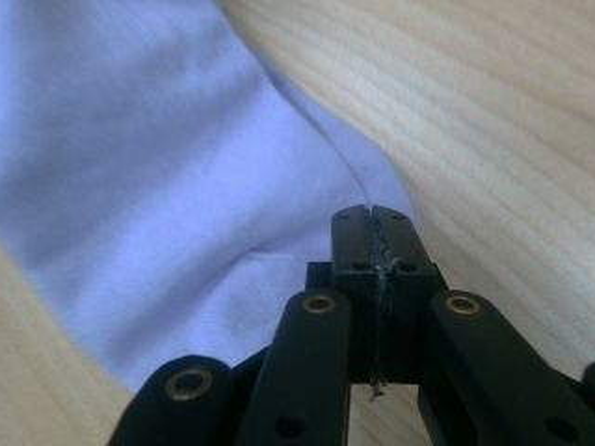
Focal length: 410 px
Looking through the camera, the sock at (147, 186) is about 12.7 centimetres away.
The real-world distance between the sock at (147, 186) and the spot at pixel (38, 248) is approximately 4.8 centimetres.
The z-distance from the camera to the spot at pixel (38, 248) is 14.2 centimetres.
From where the picture was taken, the spot at pixel (108, 409) is about 13.0 centimetres away.
As for the spot at pixel (276, 136) and the spot at pixel (432, 394), the farther away is the spot at pixel (276, 136).
The Euclidean distance from the spot at pixel (276, 136) to the spot at pixel (132, 251) measures 5.4 centimetres.
The camera's distance to the spot at pixel (171, 229) comes out to 12.5 centimetres.
The vector from the spot at pixel (432, 175) to the spot at pixel (171, 229) has a length of 8.3 centimetres.
